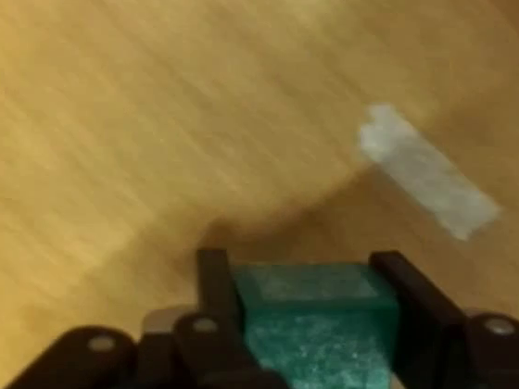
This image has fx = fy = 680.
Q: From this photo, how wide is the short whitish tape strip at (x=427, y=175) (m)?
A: 0.013
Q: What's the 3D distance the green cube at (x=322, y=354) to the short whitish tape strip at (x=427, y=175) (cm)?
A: 6.1
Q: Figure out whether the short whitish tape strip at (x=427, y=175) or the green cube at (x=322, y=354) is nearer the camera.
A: green cube
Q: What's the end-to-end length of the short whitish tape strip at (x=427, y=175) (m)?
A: 0.041
